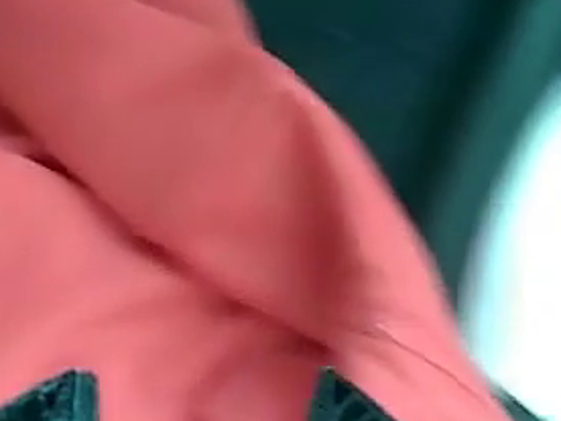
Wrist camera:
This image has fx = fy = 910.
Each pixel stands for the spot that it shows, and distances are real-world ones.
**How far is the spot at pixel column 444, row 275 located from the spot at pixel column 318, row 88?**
Best guess: 5.8 centimeters.

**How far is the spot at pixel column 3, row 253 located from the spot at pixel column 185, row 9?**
Best guess: 7.5 centimeters.

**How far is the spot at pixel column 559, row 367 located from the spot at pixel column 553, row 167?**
Best guess: 4.5 centimeters.

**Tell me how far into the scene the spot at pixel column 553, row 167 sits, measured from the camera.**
The camera is 22.0 centimeters from the spot at pixel column 553, row 167.

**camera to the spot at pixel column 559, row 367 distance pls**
About 21.4 centimeters.

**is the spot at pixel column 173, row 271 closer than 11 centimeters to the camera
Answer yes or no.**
No

